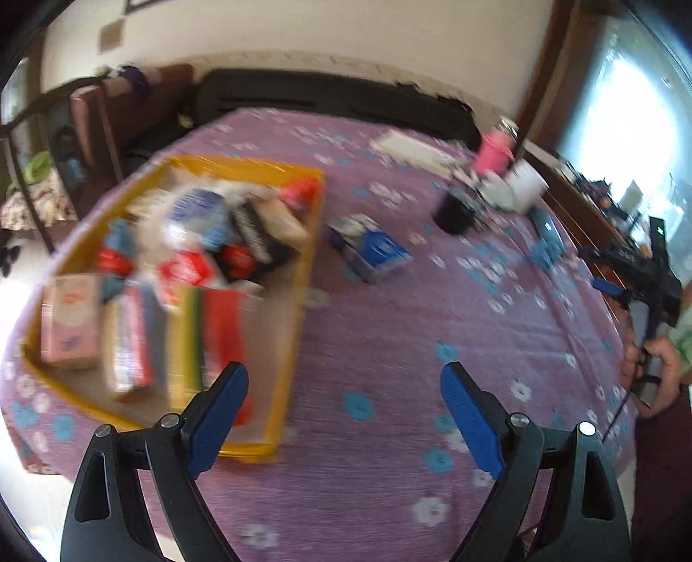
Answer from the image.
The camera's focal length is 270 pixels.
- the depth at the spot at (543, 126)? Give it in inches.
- 39.4 in.
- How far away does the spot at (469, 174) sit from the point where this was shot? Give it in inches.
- 21.4 in.
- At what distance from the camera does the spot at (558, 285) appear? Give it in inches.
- 14.0 in.
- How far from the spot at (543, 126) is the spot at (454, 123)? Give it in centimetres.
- 59.1 cm.
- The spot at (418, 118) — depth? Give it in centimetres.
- 133.6 cm.
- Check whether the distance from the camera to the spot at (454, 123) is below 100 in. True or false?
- True.
